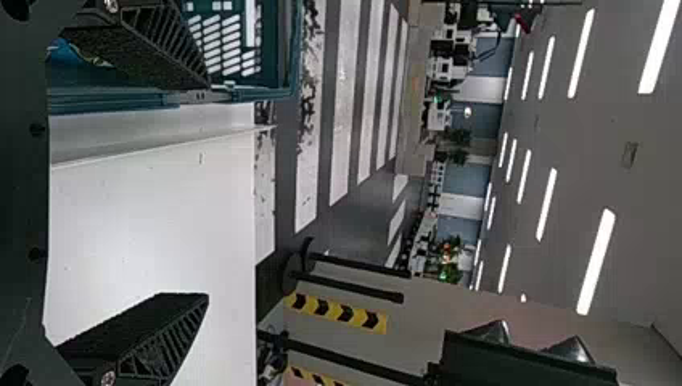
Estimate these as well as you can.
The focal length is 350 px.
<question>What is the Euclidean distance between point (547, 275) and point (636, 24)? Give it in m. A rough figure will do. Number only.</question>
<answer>3.4</answer>
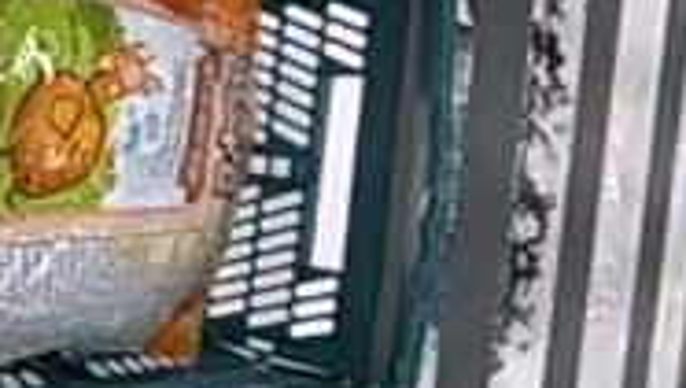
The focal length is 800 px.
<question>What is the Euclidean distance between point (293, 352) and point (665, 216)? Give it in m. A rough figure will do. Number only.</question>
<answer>3.6</answer>
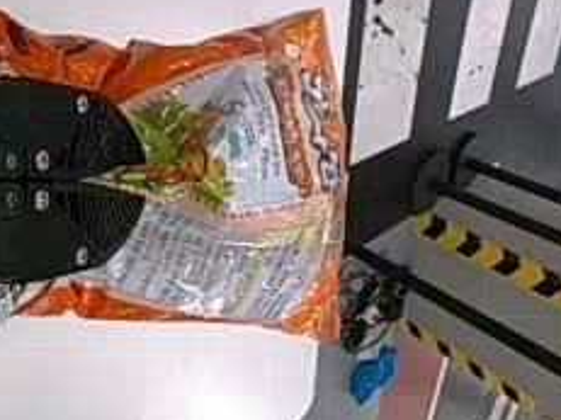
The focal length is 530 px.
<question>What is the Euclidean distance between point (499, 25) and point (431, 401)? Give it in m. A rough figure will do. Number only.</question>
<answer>3.0</answer>
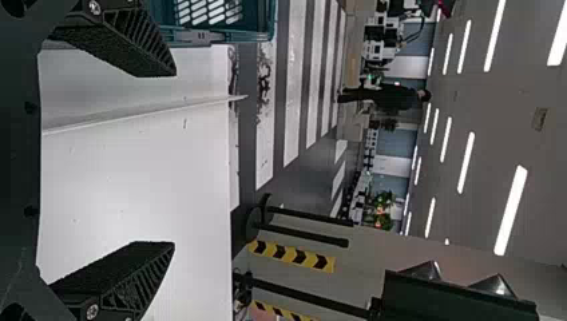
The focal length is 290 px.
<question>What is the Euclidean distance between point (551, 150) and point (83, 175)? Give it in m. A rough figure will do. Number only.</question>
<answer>4.0</answer>
